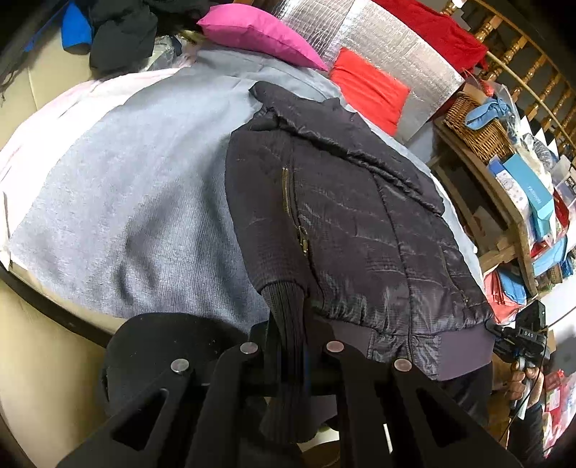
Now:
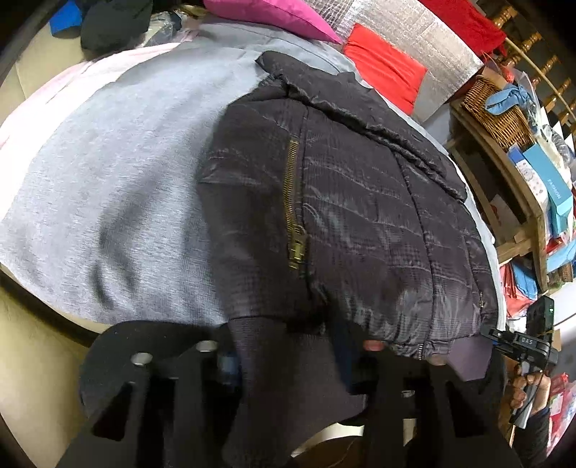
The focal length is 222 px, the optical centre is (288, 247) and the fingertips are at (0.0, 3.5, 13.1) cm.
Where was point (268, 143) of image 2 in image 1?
[264, 170]
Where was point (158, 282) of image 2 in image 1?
[175, 281]
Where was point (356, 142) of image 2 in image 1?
[339, 167]
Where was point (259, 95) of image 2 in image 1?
[254, 126]
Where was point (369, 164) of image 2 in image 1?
[349, 186]
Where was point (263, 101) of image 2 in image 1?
[258, 132]
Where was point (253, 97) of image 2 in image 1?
[249, 128]
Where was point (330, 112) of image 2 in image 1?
[315, 140]
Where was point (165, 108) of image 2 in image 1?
[174, 137]
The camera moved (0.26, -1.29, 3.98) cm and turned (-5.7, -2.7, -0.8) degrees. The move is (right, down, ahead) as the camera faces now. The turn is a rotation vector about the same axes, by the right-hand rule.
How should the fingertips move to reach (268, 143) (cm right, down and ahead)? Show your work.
In image 1: (264, 170)
Lens distortion: small
Without the rotation = (264, 170) rotated by (5.7, 2.7, 0.8) degrees = (275, 144)
Disparity in x = 275 - 268 = 7 px, too small to triangulate
Depth ≈ 17.9 cm
Right of the camera ≈ -1.8 cm
Down from the camera ≈ -9.1 cm
Offset = (right, down, depth) - fingertips = (-1.8, -9.1, 17.9) - (0.0, 3.5, 13.1) = (-1.8, -12.6, 4.8) cm
Would the fingertips close on that exact spot? no
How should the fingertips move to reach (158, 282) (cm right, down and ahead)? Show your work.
In image 1: (175, 281)
Lens distortion: too large to triangulate
Depth ≈ 12.5 cm
Right of the camera ≈ -8.4 cm
Down from the camera ≈ 2.3 cm
Offset = (right, down, depth) - fingertips = (-8.4, 2.3, 12.5) - (0.0, 3.5, 13.1) = (-8.4, -1.2, -0.6) cm
Would the fingertips close on that exact spot? no
